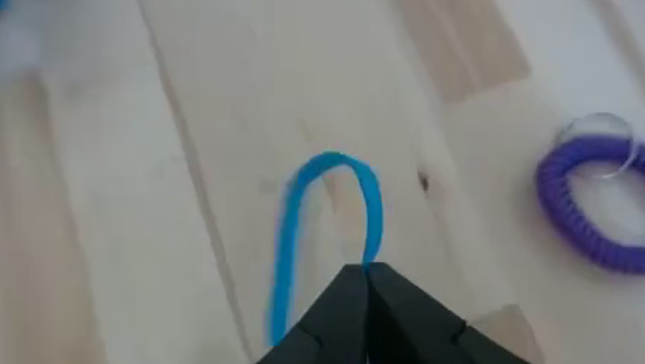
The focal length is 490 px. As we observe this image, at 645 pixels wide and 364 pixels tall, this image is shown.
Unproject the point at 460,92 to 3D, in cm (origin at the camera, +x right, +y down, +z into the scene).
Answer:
(5.1, -3.3, 18.1)

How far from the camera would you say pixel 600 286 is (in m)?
0.16

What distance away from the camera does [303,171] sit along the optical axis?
0.567 feet

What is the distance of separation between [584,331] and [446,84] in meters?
0.10

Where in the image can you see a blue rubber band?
[319, 234]

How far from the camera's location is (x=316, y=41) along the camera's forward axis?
189 mm

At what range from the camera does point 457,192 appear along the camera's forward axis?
0.555 feet

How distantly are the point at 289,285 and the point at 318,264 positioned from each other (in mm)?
12

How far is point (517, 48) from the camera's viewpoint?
0.611 ft

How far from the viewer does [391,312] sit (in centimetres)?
7.9

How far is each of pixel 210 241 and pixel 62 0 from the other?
119mm

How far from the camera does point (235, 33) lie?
0.626 feet

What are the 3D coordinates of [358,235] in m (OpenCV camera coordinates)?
(0.012, 0.018, 0.165)

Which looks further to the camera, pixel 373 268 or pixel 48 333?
pixel 48 333

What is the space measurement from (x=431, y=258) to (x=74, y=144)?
5.30 inches

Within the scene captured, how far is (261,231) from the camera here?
0.546 ft

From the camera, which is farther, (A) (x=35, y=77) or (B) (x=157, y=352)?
(A) (x=35, y=77)
